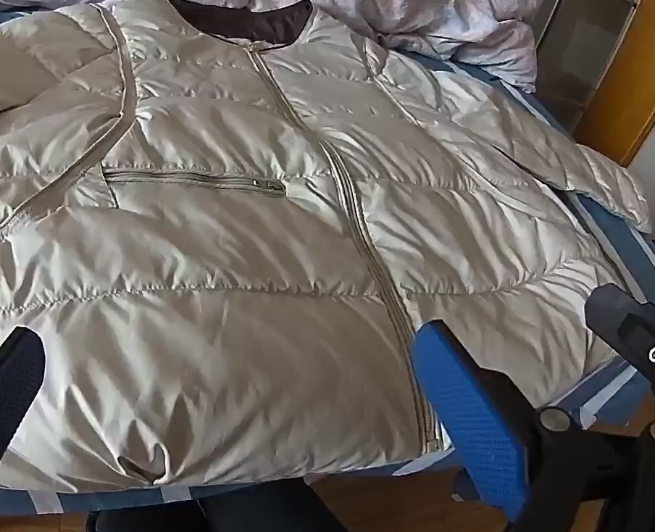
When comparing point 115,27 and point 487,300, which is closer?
point 487,300

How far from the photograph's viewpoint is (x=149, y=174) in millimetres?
258

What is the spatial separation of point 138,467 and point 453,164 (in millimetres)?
357

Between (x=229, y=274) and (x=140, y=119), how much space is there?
0.146 meters

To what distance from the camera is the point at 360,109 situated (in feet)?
1.407

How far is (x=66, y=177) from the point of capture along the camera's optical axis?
9.19 inches

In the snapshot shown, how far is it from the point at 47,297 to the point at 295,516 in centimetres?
35.6

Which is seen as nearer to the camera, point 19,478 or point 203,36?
point 19,478

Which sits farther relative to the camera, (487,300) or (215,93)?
(215,93)

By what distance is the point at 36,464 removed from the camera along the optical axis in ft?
0.458

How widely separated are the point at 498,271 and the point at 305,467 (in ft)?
0.732

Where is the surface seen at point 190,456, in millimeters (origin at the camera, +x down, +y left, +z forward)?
(78, 50, 161)

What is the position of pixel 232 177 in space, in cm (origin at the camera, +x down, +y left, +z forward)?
(-5.8, 6.2, 28.6)

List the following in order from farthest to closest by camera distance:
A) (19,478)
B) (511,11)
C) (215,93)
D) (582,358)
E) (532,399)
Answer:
(511,11) > (215,93) > (582,358) > (532,399) > (19,478)

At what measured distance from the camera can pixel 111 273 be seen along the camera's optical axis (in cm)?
19.6

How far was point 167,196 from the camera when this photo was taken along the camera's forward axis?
9.75 inches

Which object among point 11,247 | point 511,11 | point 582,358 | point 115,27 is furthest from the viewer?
point 511,11

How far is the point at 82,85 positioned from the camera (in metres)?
0.307

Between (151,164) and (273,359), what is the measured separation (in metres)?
0.154

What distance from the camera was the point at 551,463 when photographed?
2.66 inches

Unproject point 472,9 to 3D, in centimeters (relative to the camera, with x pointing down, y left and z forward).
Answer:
(-41.8, -27.3, 64.9)

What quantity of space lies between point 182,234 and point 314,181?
0.116m

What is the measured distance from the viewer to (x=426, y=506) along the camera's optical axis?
97.2 centimetres
